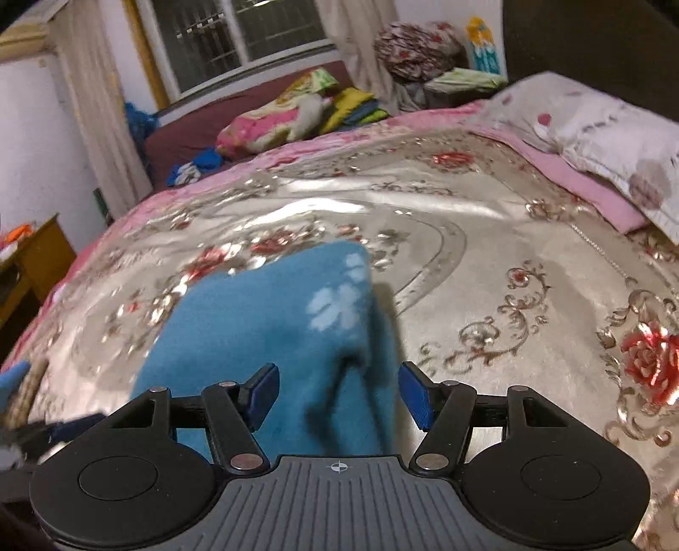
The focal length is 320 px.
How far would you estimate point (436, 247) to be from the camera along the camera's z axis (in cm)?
39.4

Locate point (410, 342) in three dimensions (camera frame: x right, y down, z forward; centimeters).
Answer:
(6.4, 4.5, 28.2)

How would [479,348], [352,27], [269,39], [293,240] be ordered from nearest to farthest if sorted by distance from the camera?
[479,348] < [293,240] < [352,27] < [269,39]

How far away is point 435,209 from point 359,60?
176.6 centimetres

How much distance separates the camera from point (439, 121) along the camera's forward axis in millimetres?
911

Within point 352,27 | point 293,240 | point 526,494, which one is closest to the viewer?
point 526,494

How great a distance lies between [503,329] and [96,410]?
1.579ft

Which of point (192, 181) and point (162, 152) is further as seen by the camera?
point (162, 152)

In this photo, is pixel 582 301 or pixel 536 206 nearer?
pixel 582 301

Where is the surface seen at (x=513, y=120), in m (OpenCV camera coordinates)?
(0.407, -0.407, 0.580)

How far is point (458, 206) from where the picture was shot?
0.478m

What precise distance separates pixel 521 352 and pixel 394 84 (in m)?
1.980

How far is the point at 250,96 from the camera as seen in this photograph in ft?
5.758

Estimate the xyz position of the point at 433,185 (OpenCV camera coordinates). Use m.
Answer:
(0.179, -0.208, 0.565)

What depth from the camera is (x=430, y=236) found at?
422 millimetres

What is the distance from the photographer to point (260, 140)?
1.534 m

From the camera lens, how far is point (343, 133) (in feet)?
3.580

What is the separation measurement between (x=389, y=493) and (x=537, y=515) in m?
0.028

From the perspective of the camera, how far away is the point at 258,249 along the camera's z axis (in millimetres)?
514

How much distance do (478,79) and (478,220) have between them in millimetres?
1224

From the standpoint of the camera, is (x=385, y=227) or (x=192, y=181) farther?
(x=192, y=181)

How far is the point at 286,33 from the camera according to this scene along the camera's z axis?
5.643 feet

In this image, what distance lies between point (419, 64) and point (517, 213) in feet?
5.059
